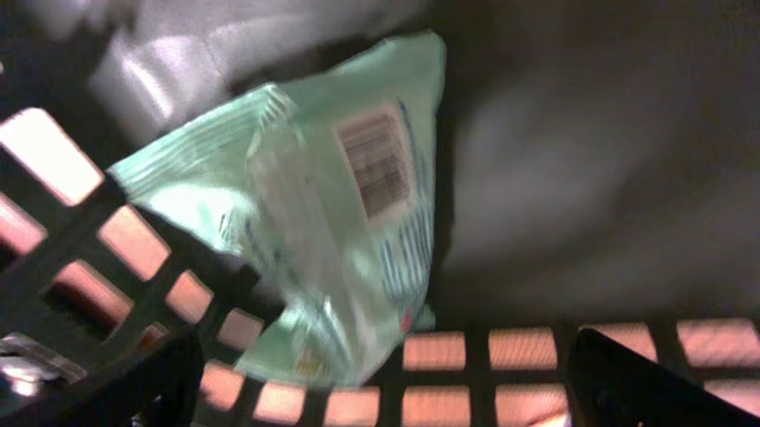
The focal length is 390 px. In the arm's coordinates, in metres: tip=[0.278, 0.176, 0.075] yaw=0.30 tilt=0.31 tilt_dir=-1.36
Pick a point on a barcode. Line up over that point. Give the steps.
Barcode: at (371, 136)
Going straight down, the gripper lands at: (381, 285)
Error right in the image ≈ -0.003 m
Error up in the image ≈ 0.042 m
Image right, in the arm's axes = (cos(yaw), sin(yaw)) = (cos(0.30), sin(0.30)) = (0.955, 0.296)
Image up, in the arm's axes = (-sin(yaw), cos(yaw)) = (-0.296, 0.955)
Move = error right · image right + error up · image up = -0.003 · (0.955, 0.296) + 0.042 · (-0.296, 0.955) = (-0.015, 0.039) m
New position = tip + move = (0.278, 0.176) + (-0.015, 0.039) = (0.263, 0.215) m
Distance to move = √((-0.015)² + 0.039²) = 0.042 m
Lined up already (within 0.02 m)? 0.042 ≥ 0.02, so no
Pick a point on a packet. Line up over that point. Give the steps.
Packet: at (291, 177)
Going straight down, the gripper lands at: (381, 285)
Error right in the image ≈ -0.019 m
Error up in the image ≈ 0.039 m
Image right, in the arm's axes = (cos(yaw), sin(yaw)) = (cos(0.30), sin(0.30)) = (0.955, 0.296)
Image up, in the arm's axes = (-sin(yaw), cos(yaw)) = (-0.296, 0.955)
Move = error right · image right + error up · image up = -0.019 · (0.955, 0.296) + 0.039 · (-0.296, 0.955) = (-0.030, 0.032) m
New position = tip + move = (0.278, 0.176) + (-0.030, 0.032) = (0.248, 0.208) m
Distance to move = √((-0.030)² + 0.032²) = 0.044 m
Lined up already (within 0.02 m)? 0.044 ≥ 0.02, so no
